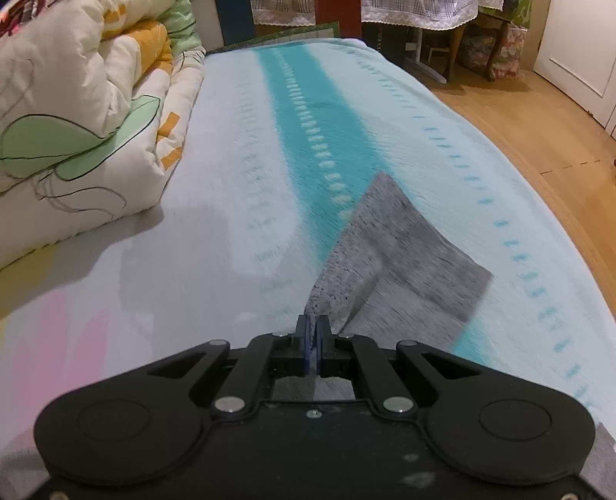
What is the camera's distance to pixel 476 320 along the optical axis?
0.694 ft

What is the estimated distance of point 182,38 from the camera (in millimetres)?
447

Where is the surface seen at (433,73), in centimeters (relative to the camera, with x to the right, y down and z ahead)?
(59.4, -94.4, 116.6)

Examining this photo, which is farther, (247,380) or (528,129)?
(528,129)

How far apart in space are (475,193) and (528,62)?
2433 mm

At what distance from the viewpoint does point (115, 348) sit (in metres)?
0.215

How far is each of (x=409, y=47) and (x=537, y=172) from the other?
896 millimetres

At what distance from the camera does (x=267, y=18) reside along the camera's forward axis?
2.536 feet

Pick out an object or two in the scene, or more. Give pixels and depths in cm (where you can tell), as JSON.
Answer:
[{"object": "pants", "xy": [397, 262]}, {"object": "rolled floral quilt", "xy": [77, 127]}, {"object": "wooden floor", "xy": [539, 115], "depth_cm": 104.0}]

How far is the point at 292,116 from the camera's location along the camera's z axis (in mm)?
376

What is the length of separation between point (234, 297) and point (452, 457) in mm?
222

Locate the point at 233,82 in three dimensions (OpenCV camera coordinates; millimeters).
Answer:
(-155, -331, 455)

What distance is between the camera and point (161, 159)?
30.3 cm

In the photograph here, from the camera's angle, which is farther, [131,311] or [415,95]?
[415,95]

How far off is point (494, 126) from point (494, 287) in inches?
42.42

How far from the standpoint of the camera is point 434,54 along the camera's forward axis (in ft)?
4.245

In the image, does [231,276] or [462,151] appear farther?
[462,151]

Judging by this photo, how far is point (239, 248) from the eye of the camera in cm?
26.6
